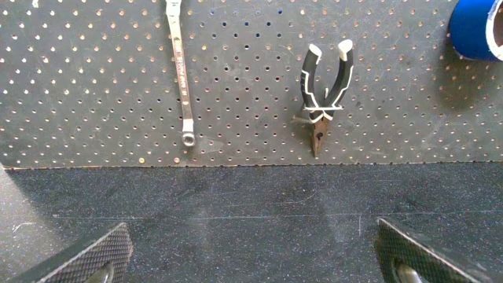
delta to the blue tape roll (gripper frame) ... Right: 234 mm, up: 63 mm, forward: 247 mm.
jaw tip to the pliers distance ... 244 mm.
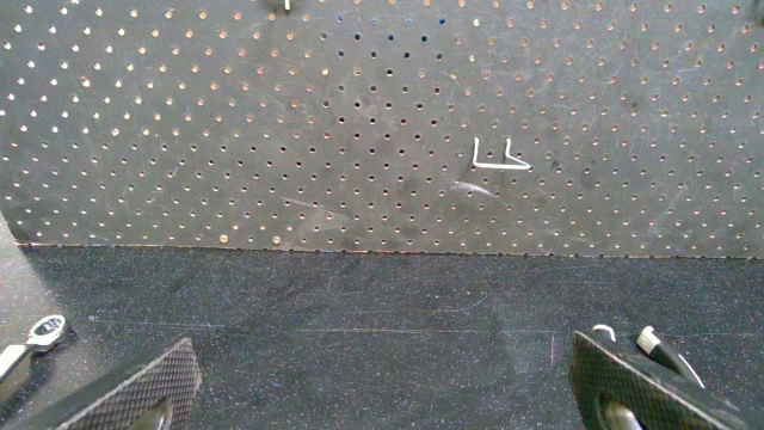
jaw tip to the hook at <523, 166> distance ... 288 mm.
